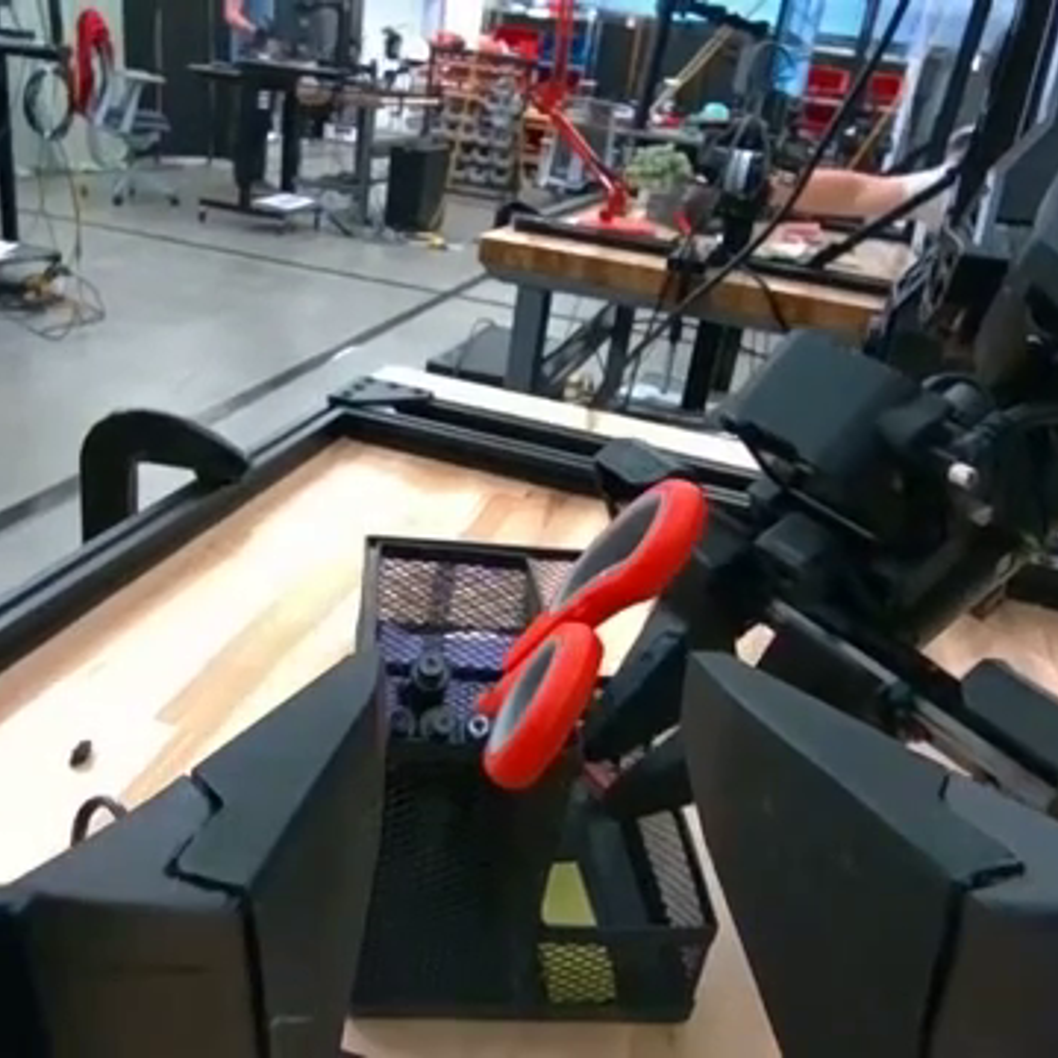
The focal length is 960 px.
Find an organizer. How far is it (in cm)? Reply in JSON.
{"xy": [486, 891], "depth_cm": 25.4}
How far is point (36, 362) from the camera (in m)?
3.189
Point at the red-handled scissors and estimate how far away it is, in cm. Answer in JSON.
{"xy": [642, 548], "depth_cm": 20.5}
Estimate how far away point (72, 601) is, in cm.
43.1
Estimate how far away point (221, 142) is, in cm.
550.2
